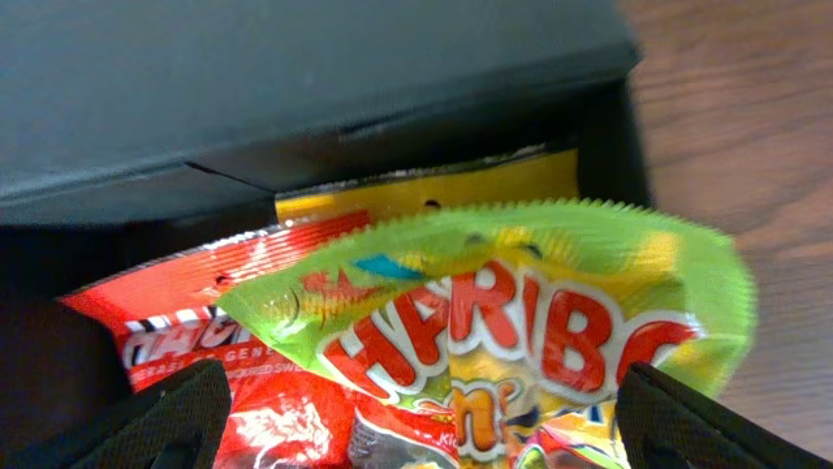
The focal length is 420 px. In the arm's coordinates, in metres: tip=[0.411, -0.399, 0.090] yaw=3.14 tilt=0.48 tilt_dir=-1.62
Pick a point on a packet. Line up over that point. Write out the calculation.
Packet: at (487, 321)
Where the gripper would land: (414, 365)
Gap right in the image ≈ 0.018 m
Gap up in the image ≈ 0.012 m
Image right, in the arm's axes = (cos(yaw), sin(yaw)) = (cos(3.14), sin(3.14)) = (-1.000, 0.002)
Image up, in the arm's axes = (-sin(yaw), cos(yaw)) = (-0.002, -1.000)
Move = gap right × image right + gap up × image up = 0.018 × (-1.000, 0.002) + 0.012 × (-0.002, -1.000) = (-0.018, -0.012) m
New position = tip + move = (0.411, -0.399) + (-0.018, -0.012) = (0.393, -0.411) m
Distance to move = √((-0.018)² + (-0.012)²) = 0.022 m
Lined up already (within 0.02 m)? 0.022 ≥ 0.02, so no
